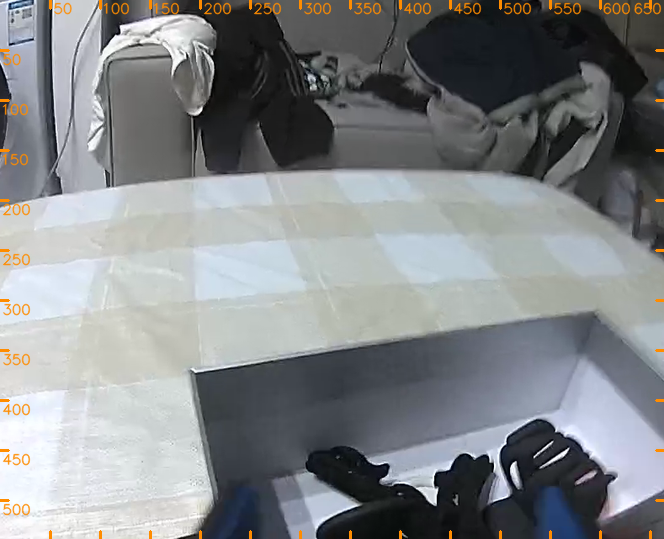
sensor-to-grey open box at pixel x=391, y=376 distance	194 mm
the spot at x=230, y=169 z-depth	1051 mm
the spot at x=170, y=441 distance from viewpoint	217 mm
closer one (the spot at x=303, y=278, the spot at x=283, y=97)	The spot at x=303, y=278
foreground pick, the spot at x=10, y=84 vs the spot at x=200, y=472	The spot at x=200, y=472
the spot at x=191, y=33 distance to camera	982 mm
